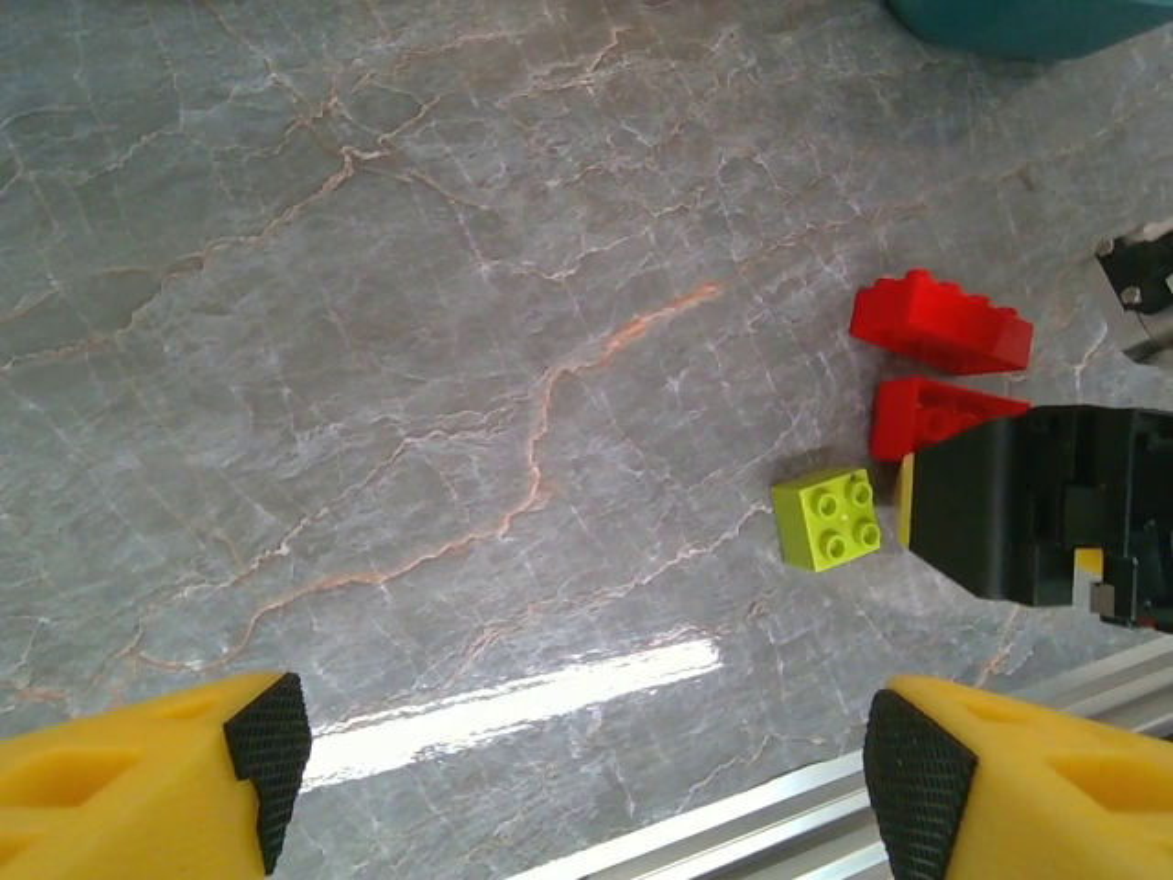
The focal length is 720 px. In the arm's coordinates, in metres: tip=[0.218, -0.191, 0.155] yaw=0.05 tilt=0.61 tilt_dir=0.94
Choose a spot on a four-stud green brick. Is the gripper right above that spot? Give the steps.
Four-stud green brick: at (827, 519)
Going straight down, the gripper lands at: (407, 557)
Offset right in the image ≈ 0.147 m
Offset up in the image ≈ 0.007 m
Image right, in the arm's axes = (cos(yaw), sin(yaw)) = (cos(0.05), sin(0.05)) = (0.999, 0.050)
Image up, in the arm's axes = (-sin(yaw), cos(yaw)) = (-0.050, 0.999)
Move = offset right × image right + offset up × image up = 0.147 × (0.999, 0.050) + 0.007 × (-0.050, 0.999) = (0.147, 0.014) m
New position = tip + move = (0.218, -0.191) + (0.147, 0.014) = (0.365, -0.177) m
Distance to move = √(0.147² + 0.014²) = 0.148 m
Lined up (within 0.02 m)? 0.148 ≥ 0.02, so no
